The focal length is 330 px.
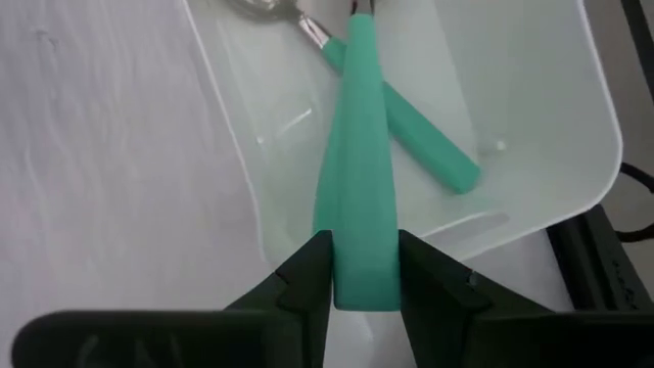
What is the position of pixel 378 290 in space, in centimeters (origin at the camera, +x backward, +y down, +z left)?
(-9.1, 2.9, -1.4)

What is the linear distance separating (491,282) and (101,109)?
0.665 ft

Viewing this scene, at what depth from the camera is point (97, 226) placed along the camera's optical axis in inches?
7.13

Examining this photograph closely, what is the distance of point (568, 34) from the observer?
0.141 meters

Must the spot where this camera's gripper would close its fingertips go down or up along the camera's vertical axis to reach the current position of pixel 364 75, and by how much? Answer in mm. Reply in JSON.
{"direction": "up", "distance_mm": 58}

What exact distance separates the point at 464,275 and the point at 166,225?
0.165 m

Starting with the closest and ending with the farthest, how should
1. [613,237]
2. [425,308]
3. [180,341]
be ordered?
[180,341]
[425,308]
[613,237]

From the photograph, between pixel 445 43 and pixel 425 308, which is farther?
pixel 445 43

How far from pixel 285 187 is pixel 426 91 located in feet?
0.324

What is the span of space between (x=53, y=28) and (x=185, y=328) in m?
0.217

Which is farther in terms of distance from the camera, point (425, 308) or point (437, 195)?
point (437, 195)

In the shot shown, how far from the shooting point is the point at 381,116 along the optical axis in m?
0.113

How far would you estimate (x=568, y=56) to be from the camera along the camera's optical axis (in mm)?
143

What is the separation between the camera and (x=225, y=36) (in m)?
0.186

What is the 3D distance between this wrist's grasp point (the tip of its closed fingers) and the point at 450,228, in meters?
0.113

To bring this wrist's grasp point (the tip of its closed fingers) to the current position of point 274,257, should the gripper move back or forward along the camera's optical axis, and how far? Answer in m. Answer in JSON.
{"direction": "forward", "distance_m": 0.083}

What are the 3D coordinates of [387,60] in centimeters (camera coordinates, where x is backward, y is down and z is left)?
(-19.1, -7.2, -3.4)

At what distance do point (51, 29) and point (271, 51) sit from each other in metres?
0.117

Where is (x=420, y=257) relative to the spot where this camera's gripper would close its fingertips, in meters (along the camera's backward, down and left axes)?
(0.026, -0.001, -0.013)

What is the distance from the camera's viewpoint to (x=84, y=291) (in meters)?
0.181

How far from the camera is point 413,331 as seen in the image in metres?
0.086

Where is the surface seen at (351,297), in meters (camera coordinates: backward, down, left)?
(-0.090, 0.030, -0.006)

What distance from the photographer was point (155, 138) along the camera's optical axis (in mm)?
183

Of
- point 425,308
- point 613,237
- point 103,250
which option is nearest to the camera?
point 425,308

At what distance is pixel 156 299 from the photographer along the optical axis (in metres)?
0.185

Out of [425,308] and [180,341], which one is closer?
[180,341]

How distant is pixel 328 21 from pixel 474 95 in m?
0.094
